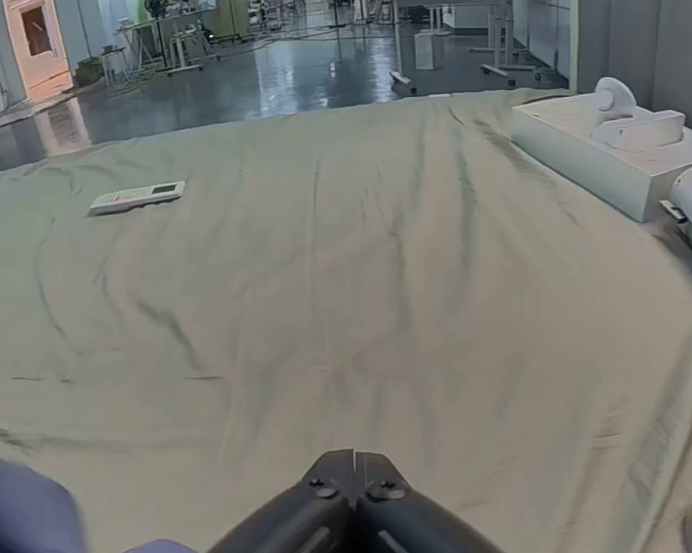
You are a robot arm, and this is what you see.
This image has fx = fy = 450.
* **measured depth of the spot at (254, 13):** 5759 millimetres
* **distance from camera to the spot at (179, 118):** 3302 millimetres
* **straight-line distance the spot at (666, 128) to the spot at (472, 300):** 428 millimetres
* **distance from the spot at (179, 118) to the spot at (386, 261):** 3387 millimetres
